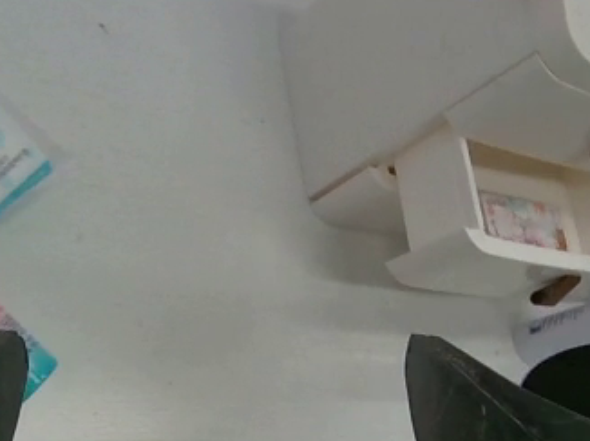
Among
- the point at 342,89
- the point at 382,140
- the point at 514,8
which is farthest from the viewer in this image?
the point at 342,89

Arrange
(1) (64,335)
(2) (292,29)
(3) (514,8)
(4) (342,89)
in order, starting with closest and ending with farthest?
(1) (64,335)
(3) (514,8)
(4) (342,89)
(2) (292,29)

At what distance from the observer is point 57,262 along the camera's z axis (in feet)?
1.484

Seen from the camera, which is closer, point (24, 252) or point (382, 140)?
point (24, 252)

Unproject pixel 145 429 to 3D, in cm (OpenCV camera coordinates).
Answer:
(-9.7, 13.5, 44.5)

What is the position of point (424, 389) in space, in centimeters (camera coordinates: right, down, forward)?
(2.4, 3.2, 13.6)

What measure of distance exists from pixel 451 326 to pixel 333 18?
0.961ft

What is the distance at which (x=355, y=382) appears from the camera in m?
0.567

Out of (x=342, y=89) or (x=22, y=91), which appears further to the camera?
(x=342, y=89)

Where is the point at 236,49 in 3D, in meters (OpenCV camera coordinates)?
(-0.053, -0.149, 0.629)

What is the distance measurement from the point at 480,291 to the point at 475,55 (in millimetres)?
186

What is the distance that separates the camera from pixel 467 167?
50.1 centimetres

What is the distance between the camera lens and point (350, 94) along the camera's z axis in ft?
1.906

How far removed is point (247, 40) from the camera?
64.2cm

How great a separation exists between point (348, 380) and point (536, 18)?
292mm

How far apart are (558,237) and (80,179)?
0.409m

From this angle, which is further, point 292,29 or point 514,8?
point 292,29

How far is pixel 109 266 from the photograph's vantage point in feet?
1.556

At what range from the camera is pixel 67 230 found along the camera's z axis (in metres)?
0.466

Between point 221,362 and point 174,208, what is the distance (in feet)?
0.390

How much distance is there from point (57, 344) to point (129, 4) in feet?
0.951

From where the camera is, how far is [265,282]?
550 mm

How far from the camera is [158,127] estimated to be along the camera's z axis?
54.5cm
